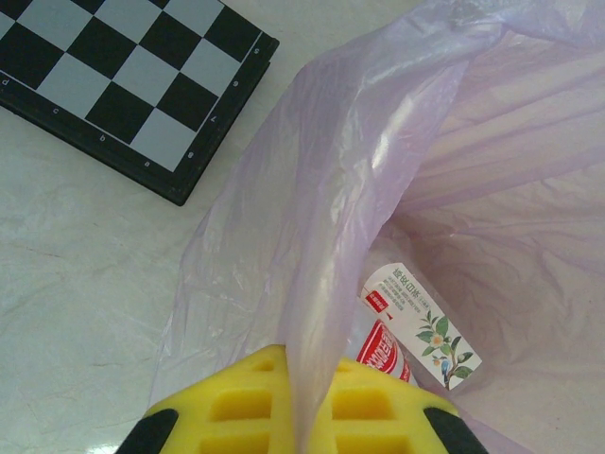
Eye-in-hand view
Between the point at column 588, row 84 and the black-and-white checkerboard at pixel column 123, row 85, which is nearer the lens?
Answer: The point at column 588, row 84 is in front.
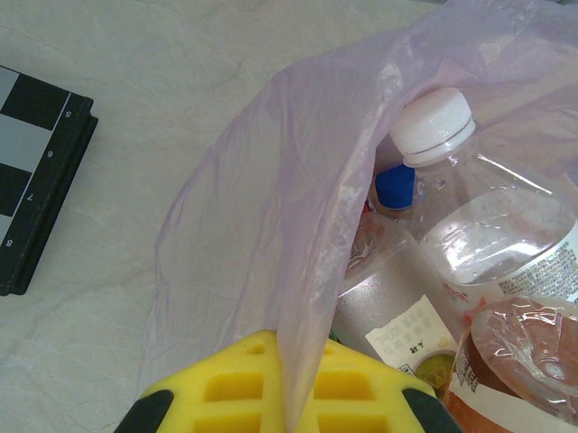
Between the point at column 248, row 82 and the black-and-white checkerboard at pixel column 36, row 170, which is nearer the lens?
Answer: The black-and-white checkerboard at pixel column 36, row 170 is in front.
